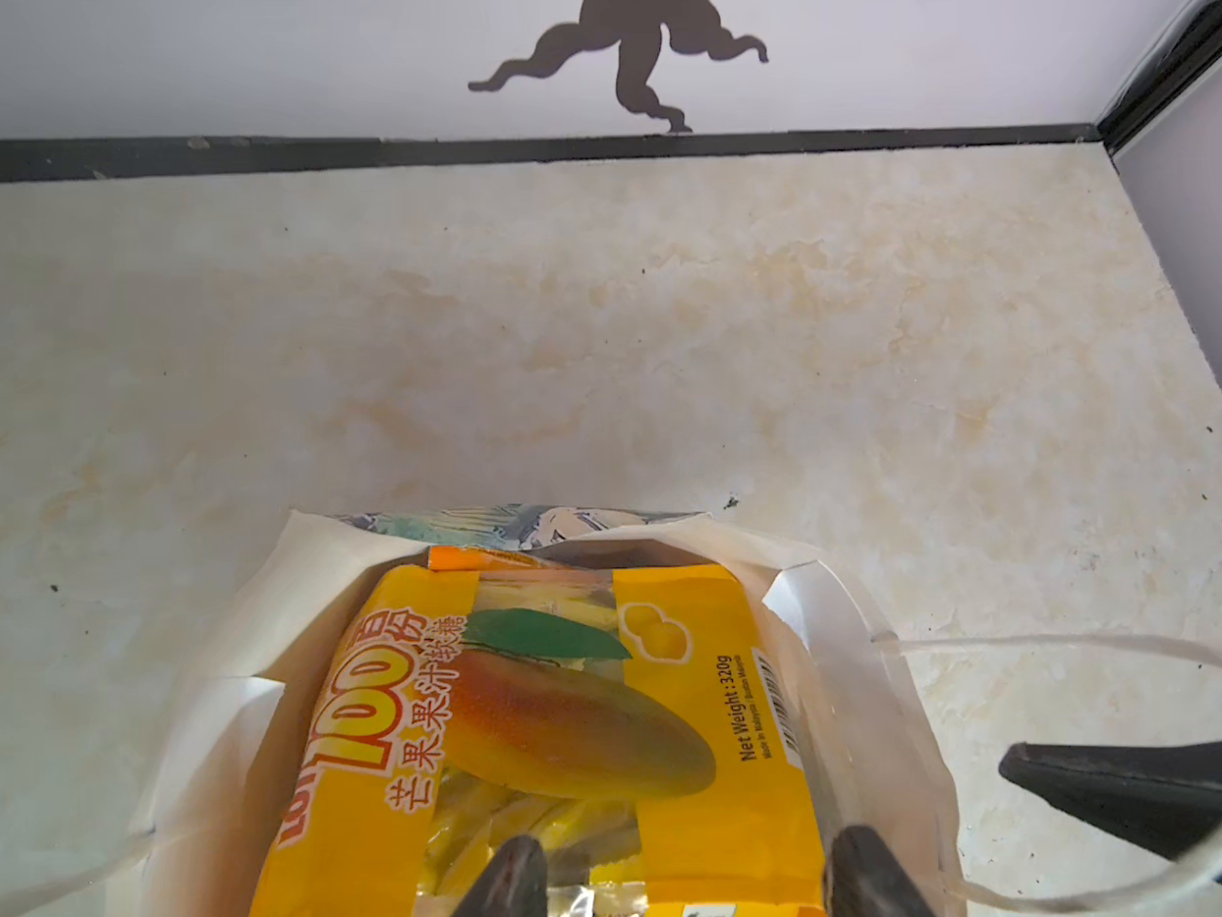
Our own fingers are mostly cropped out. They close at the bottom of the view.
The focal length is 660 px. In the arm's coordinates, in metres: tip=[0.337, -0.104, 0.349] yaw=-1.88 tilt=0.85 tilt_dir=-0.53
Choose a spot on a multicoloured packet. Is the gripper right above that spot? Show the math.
Multicoloured packet: at (552, 702)
Going straight down, the gripper lands at: (602, 831)
Offset right in the image ≈ -0.013 m
Offset up in the image ≈ 0.031 m
Image right, in the arm's axes = (cos(yaw), sin(yaw)) = (cos(-1.88), sin(-1.88)) = (-0.304, -0.953)
Image up, in the arm's axes = (-sin(yaw), cos(yaw)) = (0.953, -0.304)
Move = offset right * image right + offset up * image up = -0.013 * (-0.304, -0.953) + 0.031 * (0.953, -0.304) = (0.033, 0.003) m
New position = tip + move = (0.337, -0.104) + (0.033, 0.003) = (0.370, -0.101) m
Length of the move = sqrt(0.033^2 + 0.003^2) = 0.033 m
Lined up (within 0.02 m)? 0.033 >= 0.02, so no
